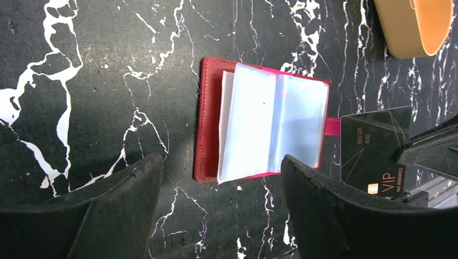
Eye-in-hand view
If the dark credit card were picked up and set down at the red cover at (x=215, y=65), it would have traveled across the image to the left.
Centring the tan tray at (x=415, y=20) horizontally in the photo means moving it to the left.
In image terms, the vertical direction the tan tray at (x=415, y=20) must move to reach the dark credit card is down.
